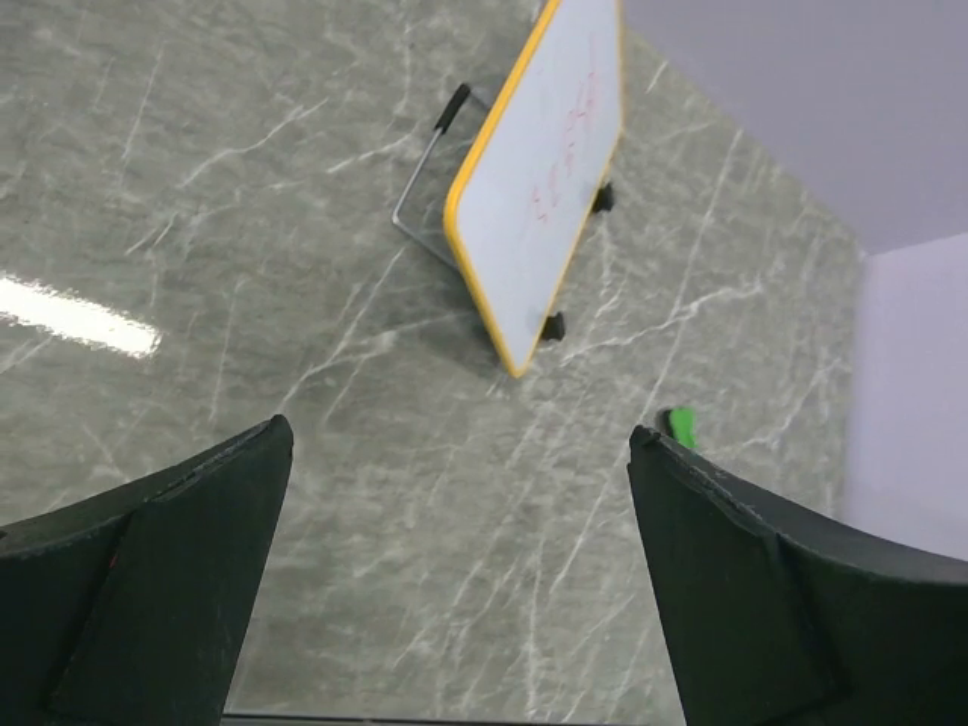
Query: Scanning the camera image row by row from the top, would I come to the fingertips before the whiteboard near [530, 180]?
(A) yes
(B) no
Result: B
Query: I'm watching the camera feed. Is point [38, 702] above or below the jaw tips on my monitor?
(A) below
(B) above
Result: A
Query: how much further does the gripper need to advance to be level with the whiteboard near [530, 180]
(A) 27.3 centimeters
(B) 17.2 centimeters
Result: A
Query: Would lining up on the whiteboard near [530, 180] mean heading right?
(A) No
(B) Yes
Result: B
